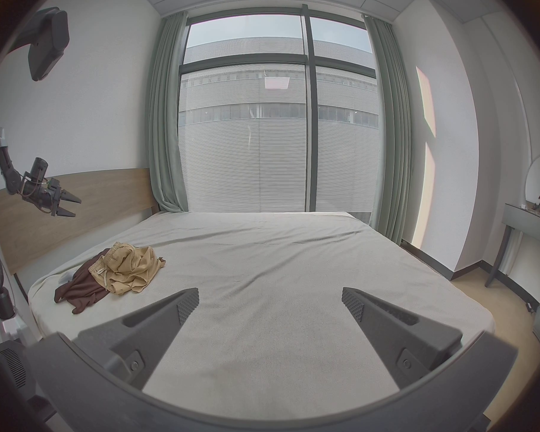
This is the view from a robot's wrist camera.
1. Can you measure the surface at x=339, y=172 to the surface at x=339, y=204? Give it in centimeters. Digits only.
32
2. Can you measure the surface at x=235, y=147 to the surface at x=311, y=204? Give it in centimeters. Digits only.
96
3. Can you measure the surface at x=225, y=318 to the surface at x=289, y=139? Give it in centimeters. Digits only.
156
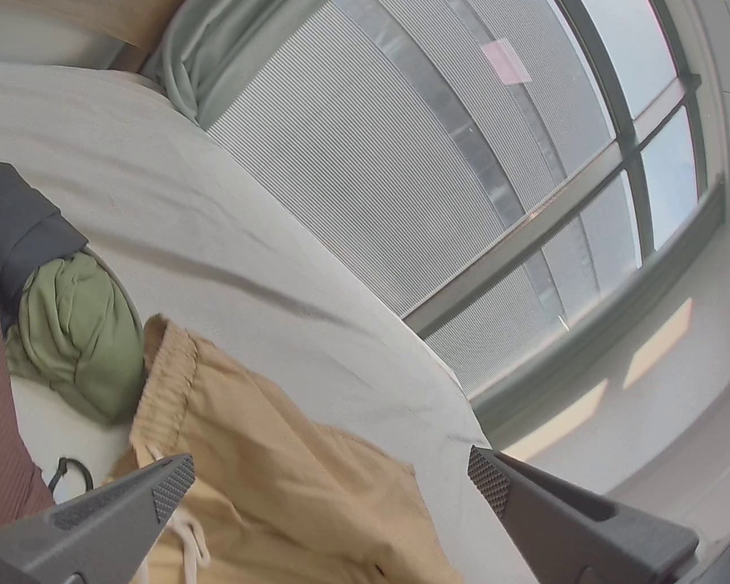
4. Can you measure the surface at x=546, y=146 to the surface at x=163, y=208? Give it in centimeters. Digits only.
161
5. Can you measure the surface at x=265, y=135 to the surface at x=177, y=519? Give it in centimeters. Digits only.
118
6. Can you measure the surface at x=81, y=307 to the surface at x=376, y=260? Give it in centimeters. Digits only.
127
